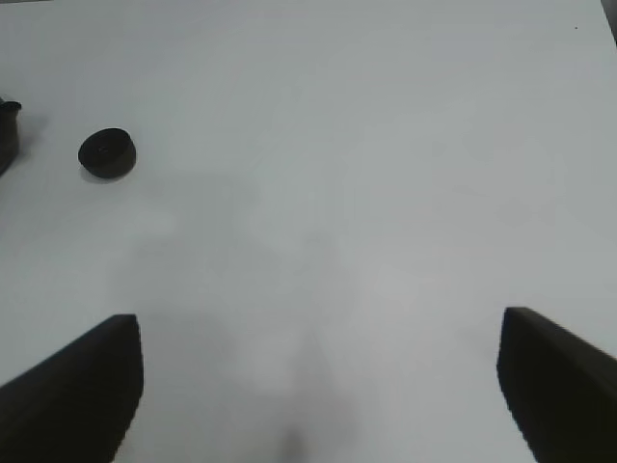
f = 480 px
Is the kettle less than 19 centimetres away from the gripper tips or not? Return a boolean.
False
